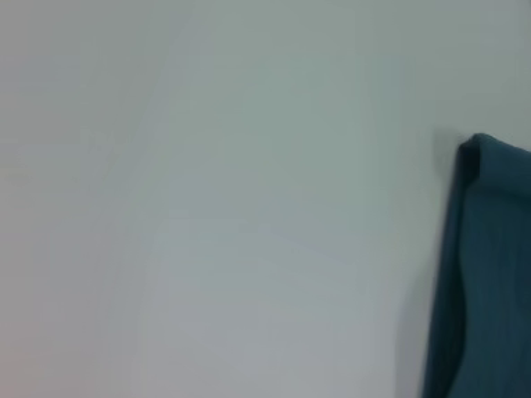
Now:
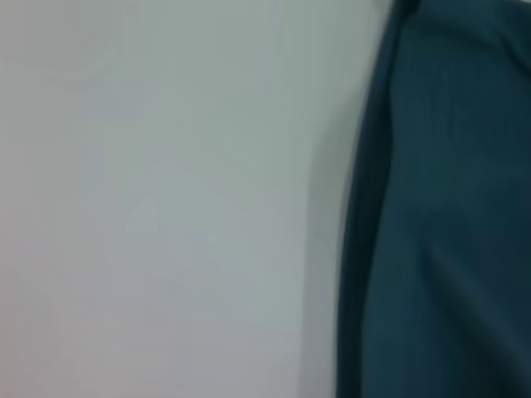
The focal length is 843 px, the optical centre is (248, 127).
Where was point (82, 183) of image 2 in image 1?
[189, 368]
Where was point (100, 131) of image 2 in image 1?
[201, 316]
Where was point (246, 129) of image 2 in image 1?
[330, 303]
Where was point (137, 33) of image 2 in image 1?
[227, 221]
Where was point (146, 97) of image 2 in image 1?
[239, 281]
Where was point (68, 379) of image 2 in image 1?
out of view
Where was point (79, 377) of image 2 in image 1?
out of view
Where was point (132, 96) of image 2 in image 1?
[227, 280]
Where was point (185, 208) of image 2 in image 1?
[282, 385]
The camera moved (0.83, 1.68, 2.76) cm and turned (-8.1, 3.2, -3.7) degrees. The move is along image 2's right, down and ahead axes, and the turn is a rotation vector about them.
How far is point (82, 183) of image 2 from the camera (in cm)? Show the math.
Match in image 1: (189, 368)
Lens distortion: small
Corrected for the turn = (189, 368) rotated by (8.1, -3.2, 3.7) degrees = (133, 239)
Shift in y = 239 - 183 = 56 px
Pixels from centre = 239 - 127 = 112 px
Depth = (focal length * move down - pixels from centre * move ahead) / shift = (843 * 1.68 - 112 * 2.76) / 56 = (1416.24 - 309.12) / 56 = 1107.12 / 56 = 19.8 cm
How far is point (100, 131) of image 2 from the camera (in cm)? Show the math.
Match in image 1: (201, 316)
Lens distortion: small
Corrected for the turn = (201, 316) rotated by (8.1, -3.2, 3.7) degrees = (147, 190)
Shift in y = 190 - 131 = 59 px
Pixels from centre = 190 - 127 = 63 px
Depth = (focal length * move down - pixels from centre * move ahead) / shift = (843 * 1.68 - 63 * 2.76) / 59 = (1416.24 - 173.88) / 59 = 1242.36 / 59 = 21.1 cm
